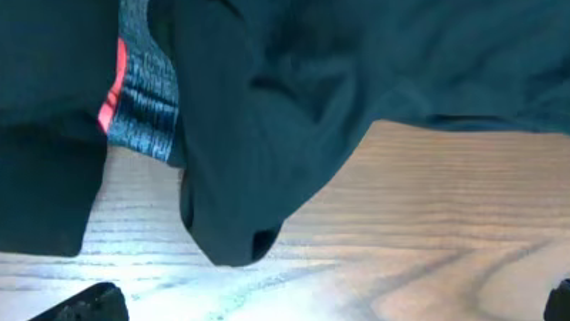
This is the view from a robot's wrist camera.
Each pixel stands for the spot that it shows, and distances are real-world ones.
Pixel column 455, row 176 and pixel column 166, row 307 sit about 0.236 m from each other.
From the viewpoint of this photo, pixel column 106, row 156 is 0.304 m away.
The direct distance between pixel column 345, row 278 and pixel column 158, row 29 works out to 0.215 m.
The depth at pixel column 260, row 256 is 0.314 m.
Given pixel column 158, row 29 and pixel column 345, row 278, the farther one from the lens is pixel column 345, row 278.
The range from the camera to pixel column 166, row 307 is 0.319 m.
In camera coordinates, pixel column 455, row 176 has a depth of 0.364 m.
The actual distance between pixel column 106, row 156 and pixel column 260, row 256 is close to 0.116 m.
